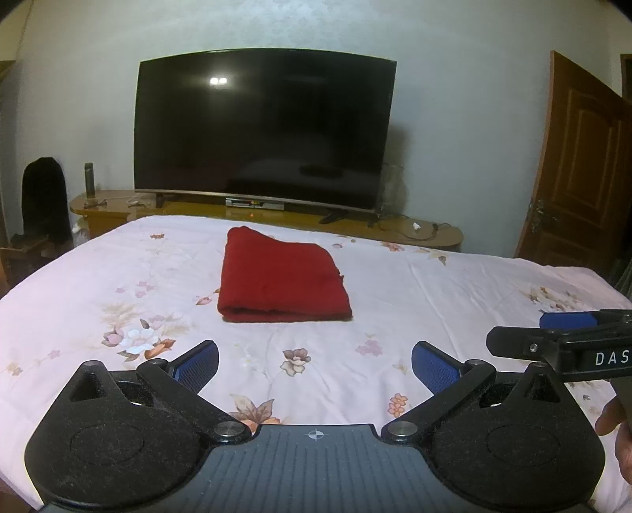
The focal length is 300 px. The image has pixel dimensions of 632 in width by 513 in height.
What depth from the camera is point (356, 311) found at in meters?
0.472

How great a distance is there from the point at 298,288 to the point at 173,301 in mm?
212

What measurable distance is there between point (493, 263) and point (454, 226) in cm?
71.2

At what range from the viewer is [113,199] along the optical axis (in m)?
1.294

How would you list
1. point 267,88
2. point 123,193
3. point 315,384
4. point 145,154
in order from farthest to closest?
1. point 123,193
2. point 145,154
3. point 267,88
4. point 315,384

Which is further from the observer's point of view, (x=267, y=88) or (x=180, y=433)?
(x=267, y=88)

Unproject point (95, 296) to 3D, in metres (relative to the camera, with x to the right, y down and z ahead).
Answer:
(-0.399, 0.043, 0.423)

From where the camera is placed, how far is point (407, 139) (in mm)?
1326

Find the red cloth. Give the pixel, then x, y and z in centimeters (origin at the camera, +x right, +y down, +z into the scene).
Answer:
[283, 282], at (-5.4, 1.6, 47.3)

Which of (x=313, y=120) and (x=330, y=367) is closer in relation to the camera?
(x=330, y=367)

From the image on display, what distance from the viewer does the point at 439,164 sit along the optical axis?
4.471 feet

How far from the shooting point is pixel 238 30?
1093 millimetres

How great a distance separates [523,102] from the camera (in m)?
1.126

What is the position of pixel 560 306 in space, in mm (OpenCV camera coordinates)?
(679, 94, 612)

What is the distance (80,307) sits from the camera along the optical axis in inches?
15.23

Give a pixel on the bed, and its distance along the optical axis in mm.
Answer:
(454, 276), 656 mm

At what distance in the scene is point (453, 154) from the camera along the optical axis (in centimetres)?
133.3

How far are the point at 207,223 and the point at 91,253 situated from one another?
344mm

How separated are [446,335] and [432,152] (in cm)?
121.9
